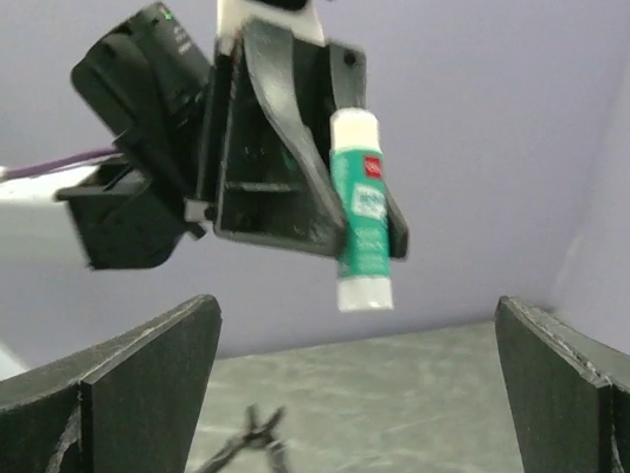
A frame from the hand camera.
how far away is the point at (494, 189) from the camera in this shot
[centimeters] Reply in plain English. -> The depth of the point at (494, 189) is 81.2 centimeters.
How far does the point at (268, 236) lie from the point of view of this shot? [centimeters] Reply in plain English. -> The scene depth at the point at (268, 236) is 22.9 centimeters.
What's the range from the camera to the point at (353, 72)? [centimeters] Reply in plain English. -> From the viewpoint of this photo, the point at (353, 72) is 25.2 centimeters away.
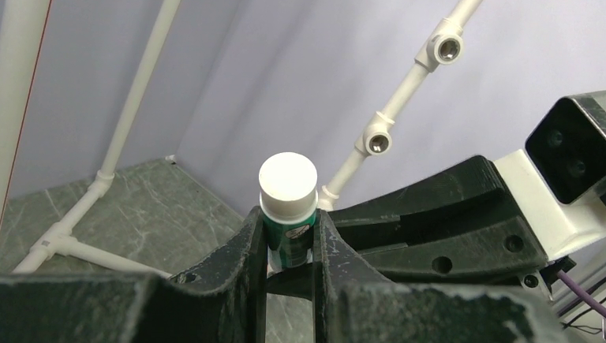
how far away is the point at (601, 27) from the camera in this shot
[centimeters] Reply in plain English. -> The depth of the point at (601, 27) is 64.6 centimeters.
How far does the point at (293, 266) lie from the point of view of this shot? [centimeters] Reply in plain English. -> The scene depth at the point at (293, 266) is 15.2 centimeters.
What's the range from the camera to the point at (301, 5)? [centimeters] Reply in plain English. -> From the viewpoint of this photo, the point at (301, 5) is 80.7 centimeters away.
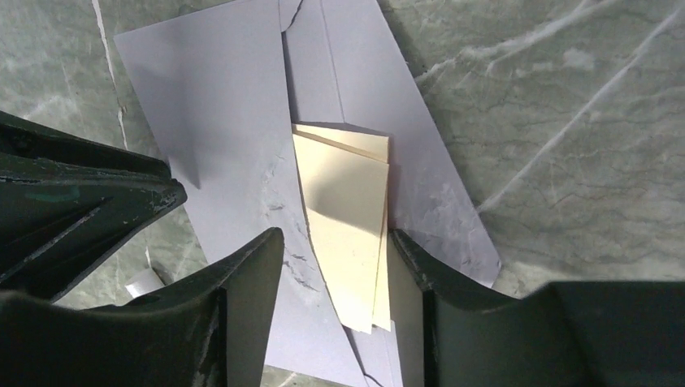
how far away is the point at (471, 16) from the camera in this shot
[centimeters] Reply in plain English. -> The depth of the point at (471, 16) is 10.9 centimeters.
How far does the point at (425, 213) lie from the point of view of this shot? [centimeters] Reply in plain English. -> The scene depth at the point at (425, 213) is 14.8 centimeters.
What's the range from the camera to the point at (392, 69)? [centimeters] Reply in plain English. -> From the viewpoint of this photo, the point at (392, 69) is 12.6 centimeters away.
